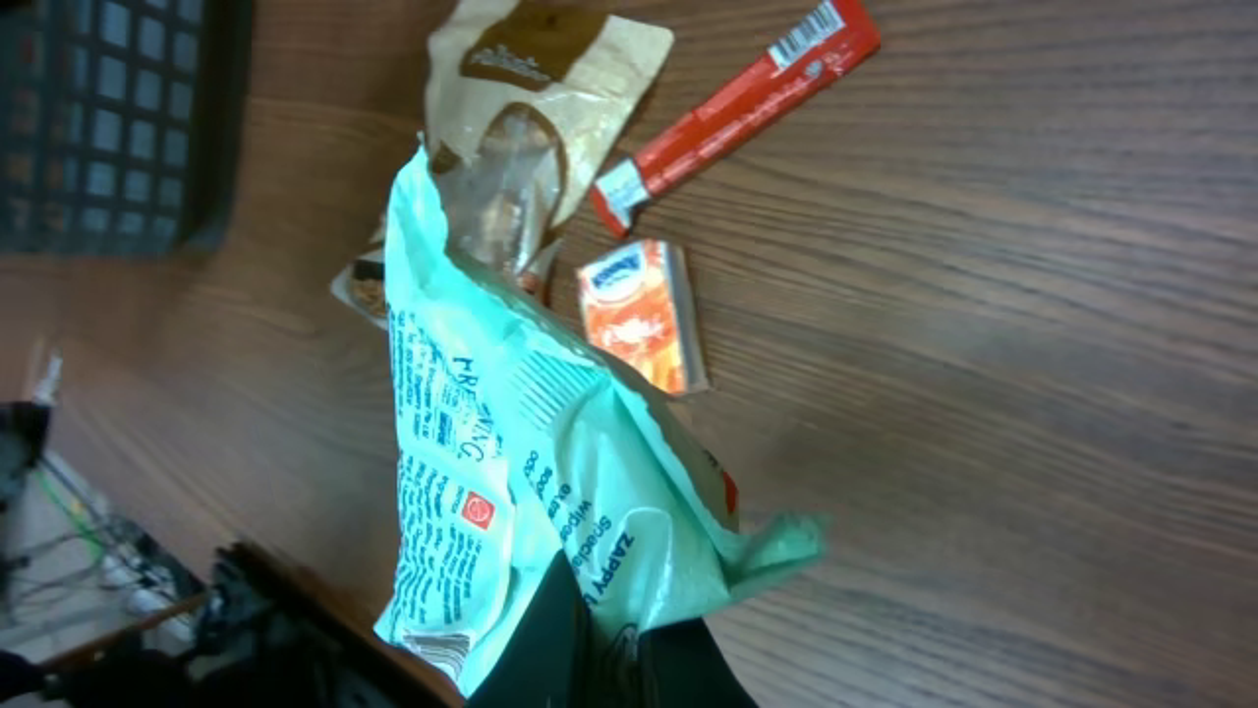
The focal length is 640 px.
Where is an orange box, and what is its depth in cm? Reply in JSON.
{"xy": [635, 286], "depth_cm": 31.4}
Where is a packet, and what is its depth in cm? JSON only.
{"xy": [828, 46], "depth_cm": 28.5}
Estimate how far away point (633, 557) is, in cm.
7.8
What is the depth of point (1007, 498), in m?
0.26
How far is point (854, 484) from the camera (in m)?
0.28
